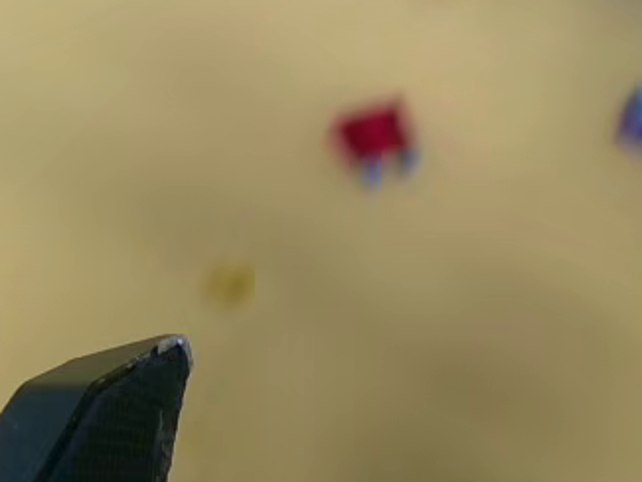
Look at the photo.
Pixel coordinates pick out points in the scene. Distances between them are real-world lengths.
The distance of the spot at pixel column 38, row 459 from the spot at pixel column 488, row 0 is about 19.1 centimeters.
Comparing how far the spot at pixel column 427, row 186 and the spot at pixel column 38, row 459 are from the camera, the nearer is the spot at pixel column 38, row 459.
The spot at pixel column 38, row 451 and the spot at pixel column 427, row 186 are 13.9 centimeters apart.
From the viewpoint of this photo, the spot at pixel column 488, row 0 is 22.1 centimeters away.
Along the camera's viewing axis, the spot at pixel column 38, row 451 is 6.7 centimeters out.
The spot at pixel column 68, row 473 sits 6.7 centimeters from the camera.
